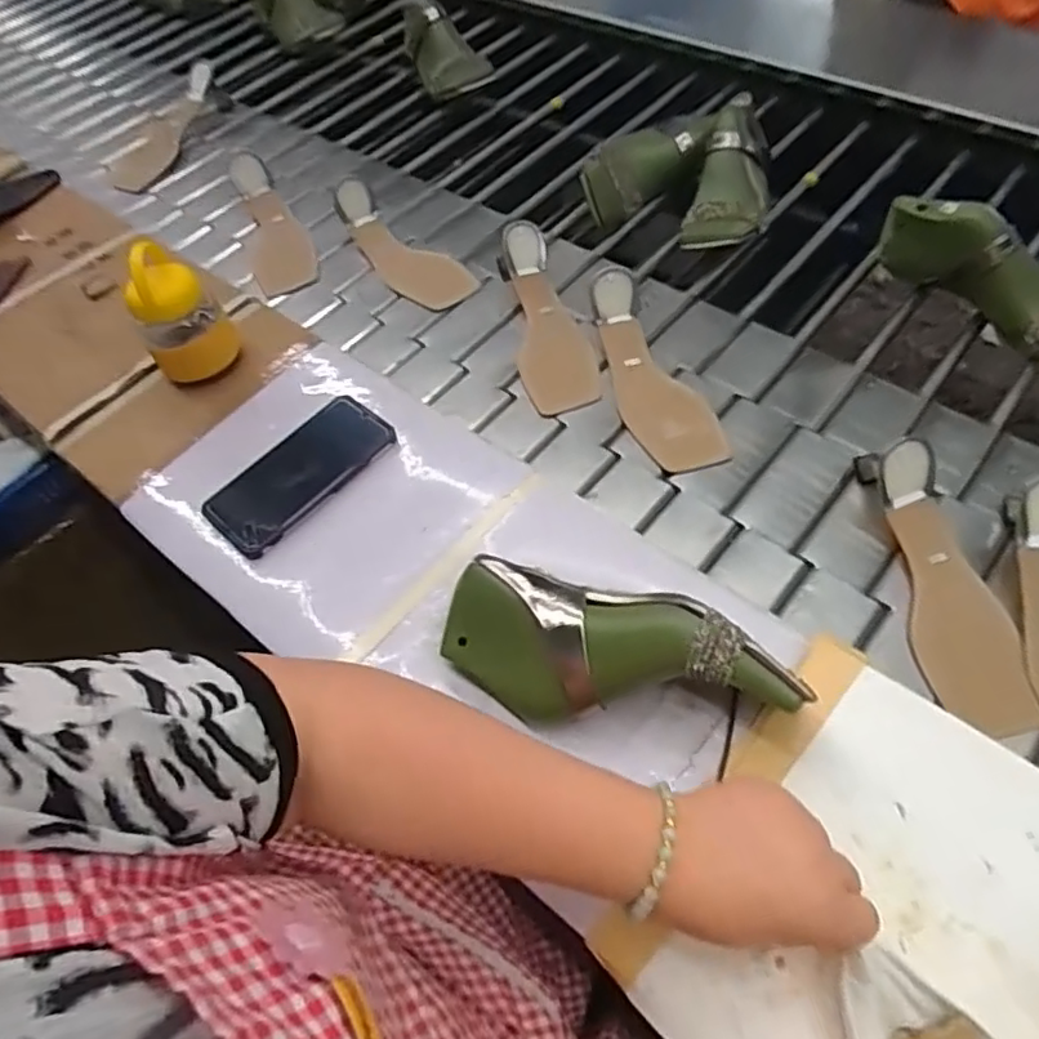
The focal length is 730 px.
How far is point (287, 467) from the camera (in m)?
0.62
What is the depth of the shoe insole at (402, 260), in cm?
83.7
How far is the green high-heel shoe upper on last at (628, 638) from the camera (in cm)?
47.0
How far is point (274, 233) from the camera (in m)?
0.87
